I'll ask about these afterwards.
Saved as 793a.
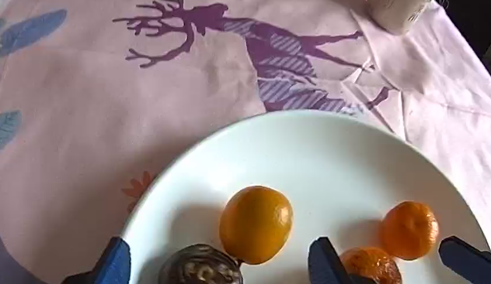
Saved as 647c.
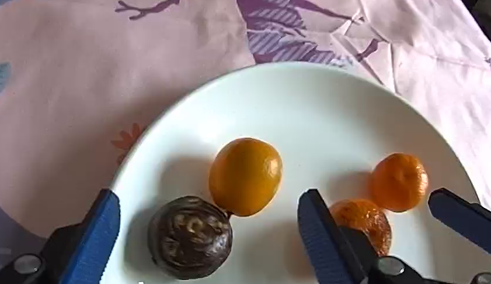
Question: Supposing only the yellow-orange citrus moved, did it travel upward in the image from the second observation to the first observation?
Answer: no

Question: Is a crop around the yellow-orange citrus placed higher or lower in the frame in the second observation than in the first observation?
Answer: higher

